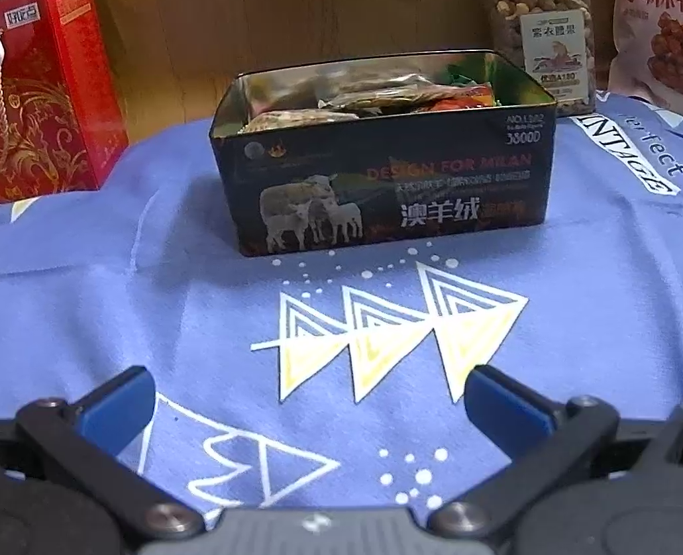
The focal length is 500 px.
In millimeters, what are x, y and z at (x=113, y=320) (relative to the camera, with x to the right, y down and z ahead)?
(-132, 26, 265)

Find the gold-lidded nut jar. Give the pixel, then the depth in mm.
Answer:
(542, 32), 368 mm

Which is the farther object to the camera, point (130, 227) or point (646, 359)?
point (130, 227)

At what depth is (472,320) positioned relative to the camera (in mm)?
248

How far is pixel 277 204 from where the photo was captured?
0.28 m

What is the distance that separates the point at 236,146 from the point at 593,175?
25.4cm

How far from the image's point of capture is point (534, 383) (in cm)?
21.6

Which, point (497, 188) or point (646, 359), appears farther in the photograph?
point (497, 188)

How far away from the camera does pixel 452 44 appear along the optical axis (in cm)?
46.6

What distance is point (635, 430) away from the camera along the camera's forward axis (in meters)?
0.08

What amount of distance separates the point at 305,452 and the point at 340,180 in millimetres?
147

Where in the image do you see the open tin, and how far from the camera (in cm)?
(387, 191), 27.7 cm

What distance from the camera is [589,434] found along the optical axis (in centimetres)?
8.2

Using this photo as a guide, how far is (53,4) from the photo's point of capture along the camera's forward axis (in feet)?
0.96

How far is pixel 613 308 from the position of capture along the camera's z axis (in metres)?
0.24

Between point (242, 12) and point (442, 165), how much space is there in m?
0.29

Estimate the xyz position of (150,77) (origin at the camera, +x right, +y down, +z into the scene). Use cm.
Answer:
(-19.7, -20.7, 45.4)

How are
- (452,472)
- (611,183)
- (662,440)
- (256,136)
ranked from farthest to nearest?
(611,183)
(256,136)
(452,472)
(662,440)

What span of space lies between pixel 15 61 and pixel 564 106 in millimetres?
486

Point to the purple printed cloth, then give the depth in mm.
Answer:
(602, 277), 256 mm
